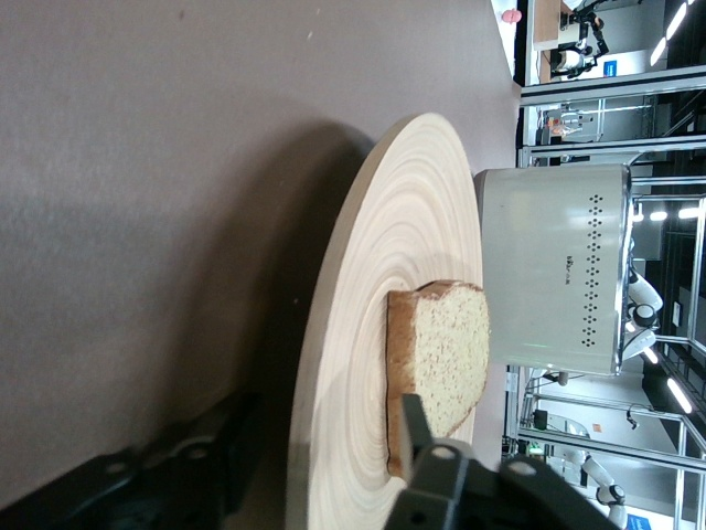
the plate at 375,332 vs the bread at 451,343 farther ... The bread
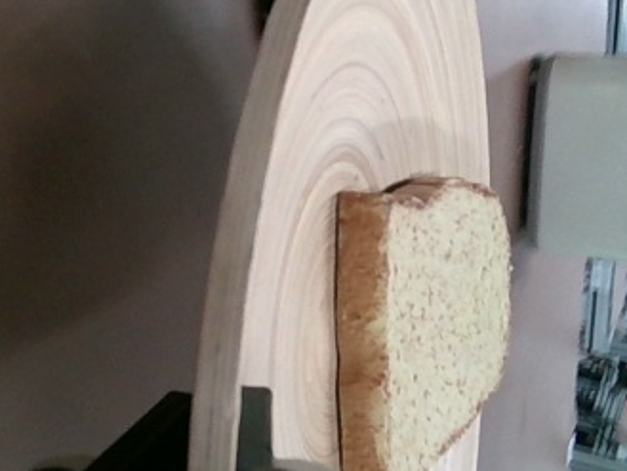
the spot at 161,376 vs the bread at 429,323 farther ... The spot at 161,376
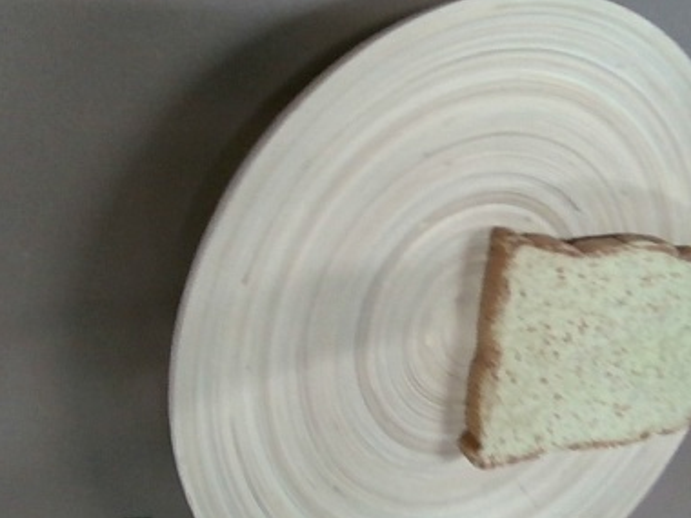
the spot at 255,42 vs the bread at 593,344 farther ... The bread at 593,344
